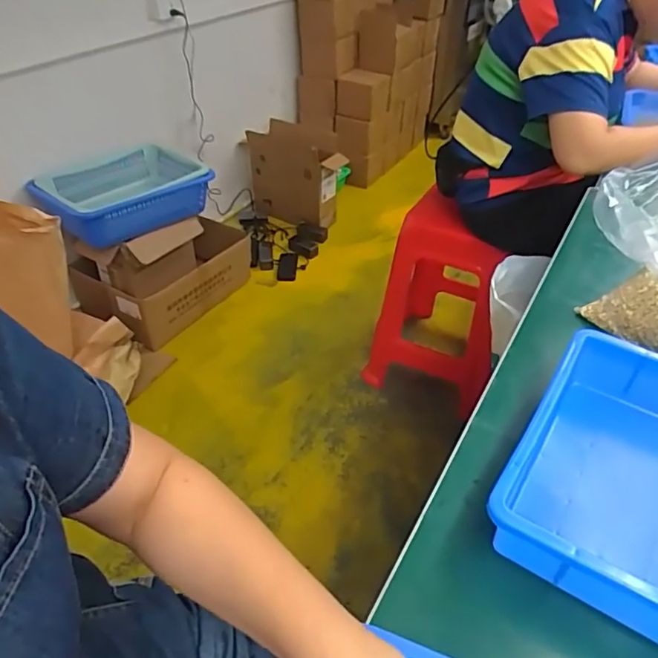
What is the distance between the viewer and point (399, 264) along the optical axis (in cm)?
138.2

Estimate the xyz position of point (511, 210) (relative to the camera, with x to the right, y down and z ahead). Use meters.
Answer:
(0.402, -0.261, 1.181)

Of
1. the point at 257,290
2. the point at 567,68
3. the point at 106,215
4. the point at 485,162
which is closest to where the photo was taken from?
the point at 567,68

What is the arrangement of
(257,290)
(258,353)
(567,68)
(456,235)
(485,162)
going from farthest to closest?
(257,290) > (258,353) > (456,235) > (485,162) > (567,68)

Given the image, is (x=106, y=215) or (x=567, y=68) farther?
(x=106, y=215)

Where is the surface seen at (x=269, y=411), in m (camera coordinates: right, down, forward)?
(-0.178, 0.250, 1.620)

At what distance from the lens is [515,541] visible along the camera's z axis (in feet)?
1.335

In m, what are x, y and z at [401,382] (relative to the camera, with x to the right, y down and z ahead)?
(0.222, 0.163, 1.643)

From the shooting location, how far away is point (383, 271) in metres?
2.154

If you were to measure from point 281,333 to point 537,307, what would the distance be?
1.295 meters

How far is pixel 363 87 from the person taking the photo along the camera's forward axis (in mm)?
2626

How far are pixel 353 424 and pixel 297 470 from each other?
0.208m

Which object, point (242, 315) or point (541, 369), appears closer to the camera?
point (541, 369)

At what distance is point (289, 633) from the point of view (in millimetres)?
295

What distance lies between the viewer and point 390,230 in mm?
2488

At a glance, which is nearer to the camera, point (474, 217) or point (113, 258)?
point (474, 217)

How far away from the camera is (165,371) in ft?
5.870

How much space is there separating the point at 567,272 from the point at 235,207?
206.0 cm

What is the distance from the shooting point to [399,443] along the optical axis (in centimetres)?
147.3

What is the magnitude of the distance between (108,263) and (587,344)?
4.792ft

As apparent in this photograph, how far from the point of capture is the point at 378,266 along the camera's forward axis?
2180 mm

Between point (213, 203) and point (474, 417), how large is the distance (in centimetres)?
209.4

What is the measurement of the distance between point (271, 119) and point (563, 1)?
1.650 metres
